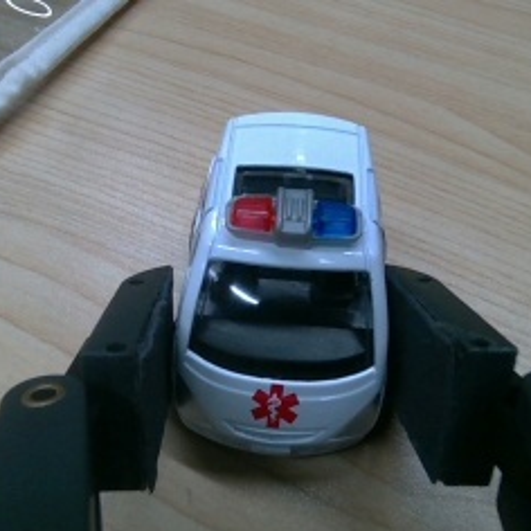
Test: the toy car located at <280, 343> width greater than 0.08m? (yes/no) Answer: no
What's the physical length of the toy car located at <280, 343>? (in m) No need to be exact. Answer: About 0.06m.
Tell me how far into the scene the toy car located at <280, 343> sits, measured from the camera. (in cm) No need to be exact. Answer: It's about 8cm away.
